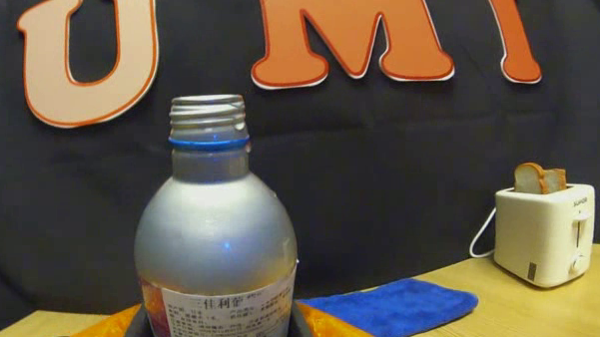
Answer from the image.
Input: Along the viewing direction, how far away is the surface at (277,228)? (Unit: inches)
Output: That's 4.0 in.
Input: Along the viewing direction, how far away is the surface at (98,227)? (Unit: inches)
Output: That's 15.4 in.
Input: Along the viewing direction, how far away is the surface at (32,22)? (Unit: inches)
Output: That's 13.4 in.
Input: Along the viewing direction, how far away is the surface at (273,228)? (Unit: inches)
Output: That's 3.9 in.
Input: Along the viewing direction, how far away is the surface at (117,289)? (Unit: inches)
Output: That's 15.9 in.
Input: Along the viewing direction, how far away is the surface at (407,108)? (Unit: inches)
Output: That's 19.6 in.
